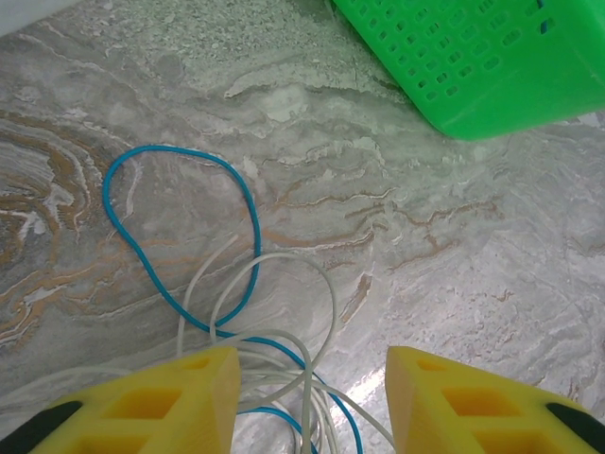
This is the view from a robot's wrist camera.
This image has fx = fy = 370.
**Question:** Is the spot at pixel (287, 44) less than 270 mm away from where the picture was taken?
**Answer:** yes

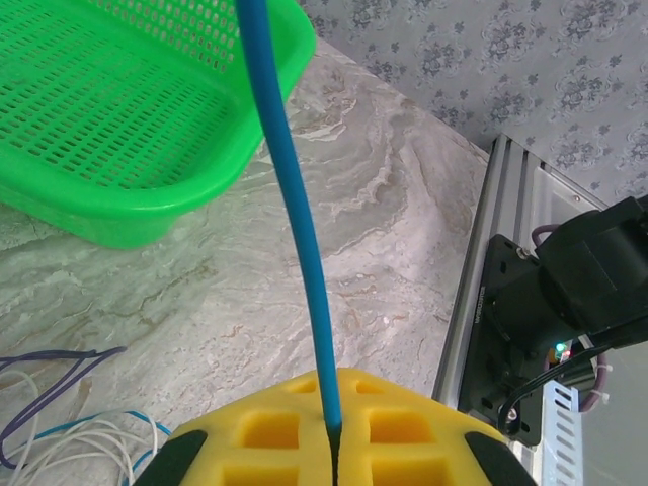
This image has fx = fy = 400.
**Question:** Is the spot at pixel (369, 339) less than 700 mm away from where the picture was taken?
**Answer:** yes

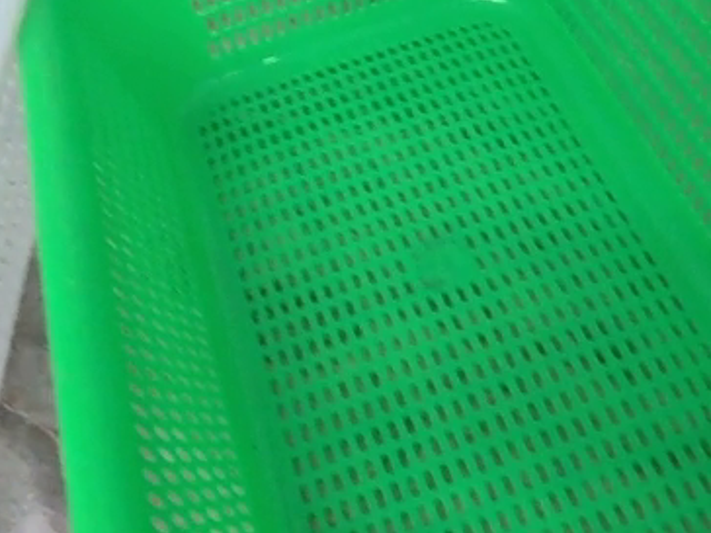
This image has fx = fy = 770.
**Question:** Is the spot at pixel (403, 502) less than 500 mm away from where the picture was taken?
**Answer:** yes

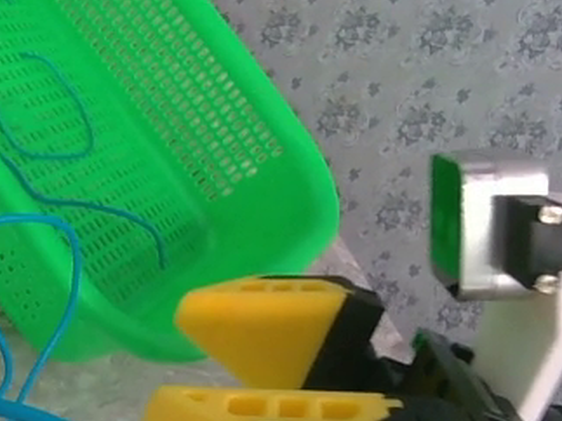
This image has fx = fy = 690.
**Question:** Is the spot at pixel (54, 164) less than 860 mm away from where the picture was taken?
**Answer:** yes

